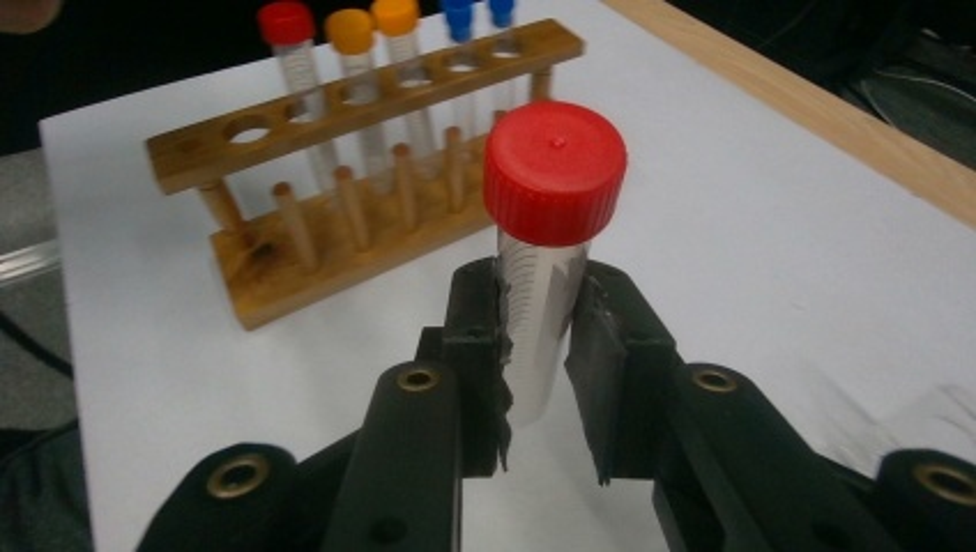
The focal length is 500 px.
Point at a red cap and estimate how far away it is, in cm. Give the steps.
Pixel: (553, 150)
Endpoints: (554, 102), (554, 244)
Size in pixels = 244 - 102 = 142 px
True size ≈ 1.7 cm
Depth = focal length * true size / size in pixels = 500 * 1.7 / 142 = 6.0 cm
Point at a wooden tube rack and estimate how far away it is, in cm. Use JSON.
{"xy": [367, 228], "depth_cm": 27.6}
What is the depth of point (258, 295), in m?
0.266
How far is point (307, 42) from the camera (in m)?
0.222
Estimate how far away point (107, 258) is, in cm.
29.9
